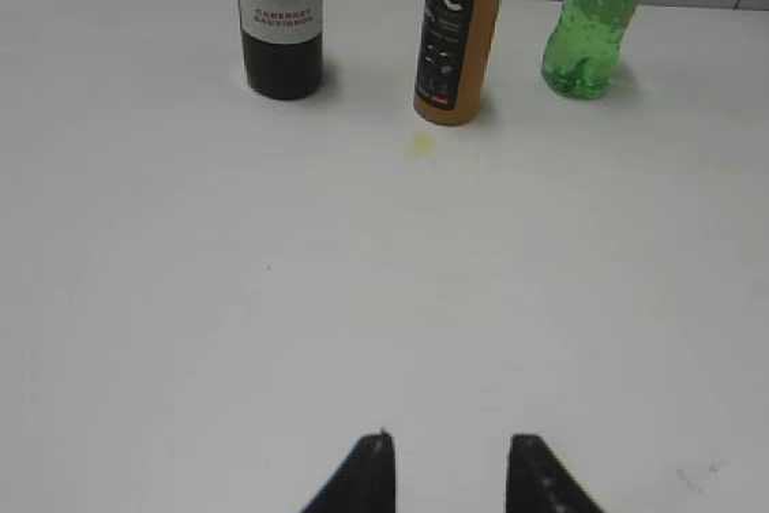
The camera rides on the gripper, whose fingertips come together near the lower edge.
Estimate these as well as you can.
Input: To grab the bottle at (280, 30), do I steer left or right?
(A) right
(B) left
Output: B
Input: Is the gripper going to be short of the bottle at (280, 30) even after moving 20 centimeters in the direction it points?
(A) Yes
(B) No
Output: A
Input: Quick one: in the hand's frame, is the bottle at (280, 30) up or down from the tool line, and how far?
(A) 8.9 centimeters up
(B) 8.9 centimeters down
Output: A
